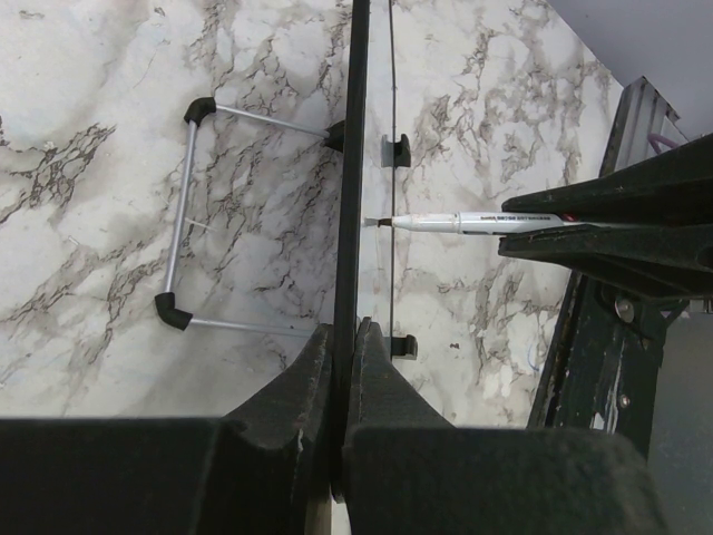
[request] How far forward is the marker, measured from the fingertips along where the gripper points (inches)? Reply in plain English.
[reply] The axial distance from the jaws to the marker is 2.7 inches.
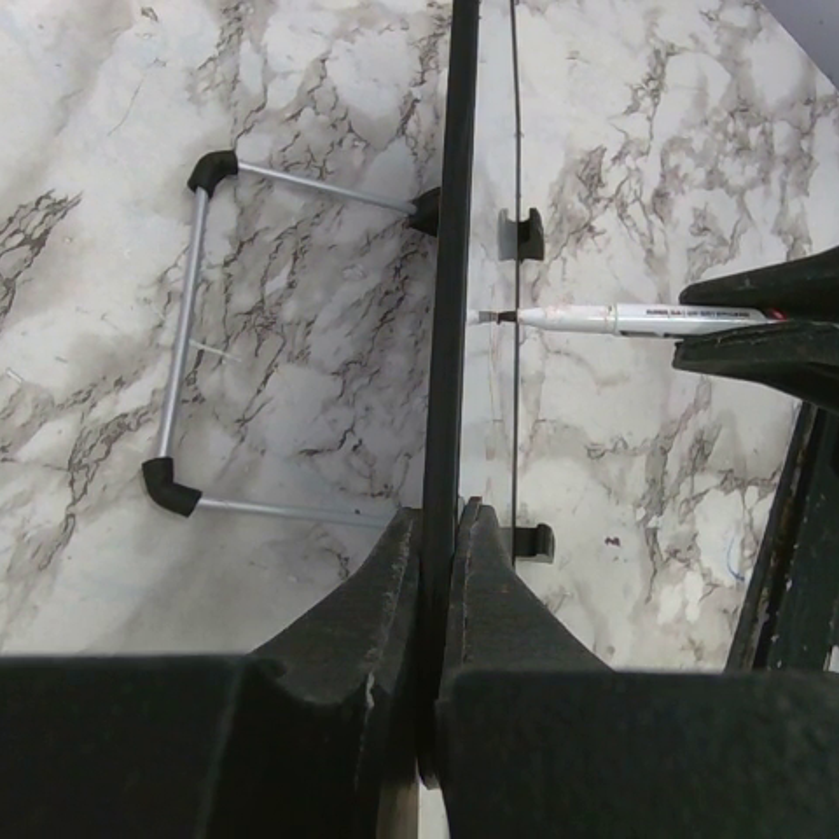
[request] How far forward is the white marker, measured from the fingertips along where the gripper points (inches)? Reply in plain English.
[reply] The axial distance from the jaws to the white marker is 3.4 inches.
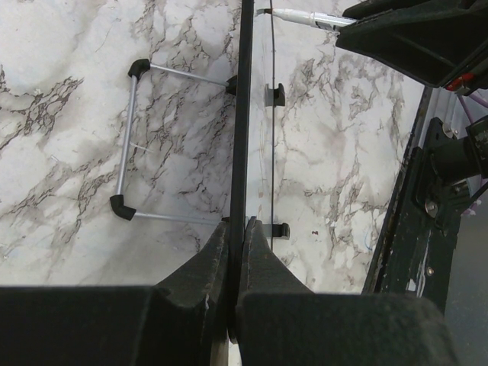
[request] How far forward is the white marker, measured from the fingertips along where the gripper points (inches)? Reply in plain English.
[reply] The axial distance from the jaws to the white marker is 6.0 inches.
